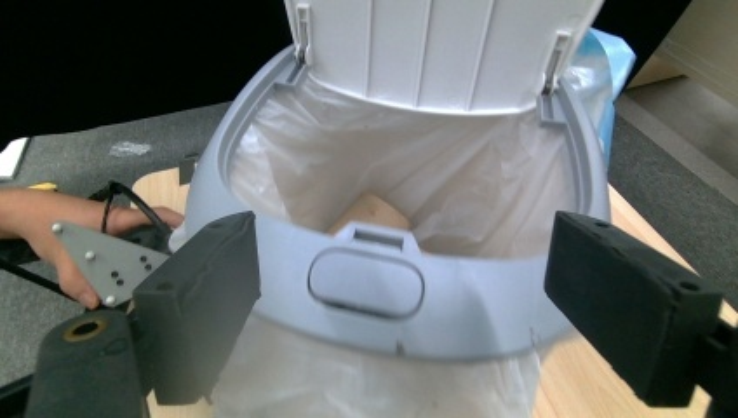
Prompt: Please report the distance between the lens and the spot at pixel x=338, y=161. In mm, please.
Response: About 302mm.

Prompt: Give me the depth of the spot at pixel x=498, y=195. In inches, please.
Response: About 11.4in.

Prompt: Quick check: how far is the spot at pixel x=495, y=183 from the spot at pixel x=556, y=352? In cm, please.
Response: About 19.4cm.

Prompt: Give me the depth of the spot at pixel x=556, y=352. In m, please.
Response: About 0.362m.

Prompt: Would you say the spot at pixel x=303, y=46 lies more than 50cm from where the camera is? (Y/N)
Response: N.

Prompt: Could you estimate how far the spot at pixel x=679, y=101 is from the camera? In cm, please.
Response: About 163.2cm.

